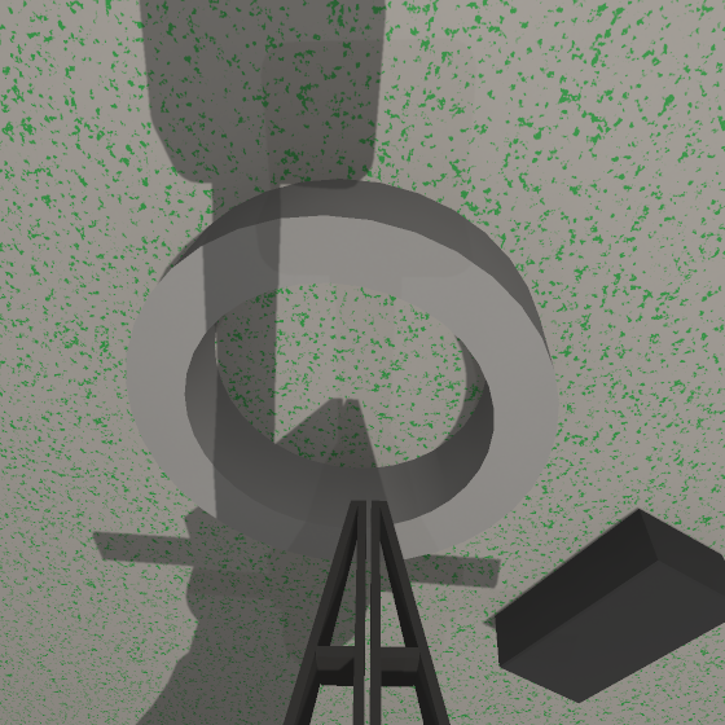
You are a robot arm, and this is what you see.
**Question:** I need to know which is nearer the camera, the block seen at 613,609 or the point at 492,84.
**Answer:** The point at 492,84 sits closer.

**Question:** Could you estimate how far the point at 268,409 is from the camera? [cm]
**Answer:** Depth: 17.9 centimetres.

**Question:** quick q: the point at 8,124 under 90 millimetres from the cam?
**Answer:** No

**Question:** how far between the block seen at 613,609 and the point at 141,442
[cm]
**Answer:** About 15.5 centimetres apart.

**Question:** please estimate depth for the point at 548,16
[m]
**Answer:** Around 0.117 metres.

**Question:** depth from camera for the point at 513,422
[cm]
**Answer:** Its depth is about 14.2 centimetres.

